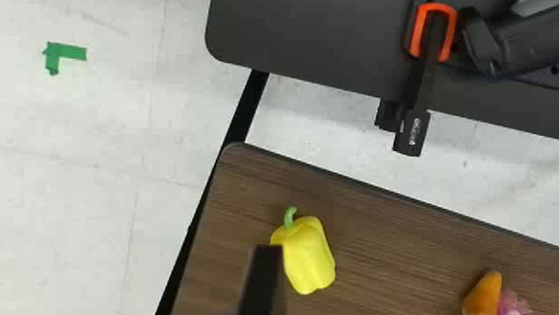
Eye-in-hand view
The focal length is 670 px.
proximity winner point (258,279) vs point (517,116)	point (258,279)
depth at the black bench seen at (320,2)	0.538 meters
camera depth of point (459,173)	1.410 meters
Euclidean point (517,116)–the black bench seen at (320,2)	0.188 meters
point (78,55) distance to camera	1.395 meters
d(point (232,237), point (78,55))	0.912 meters
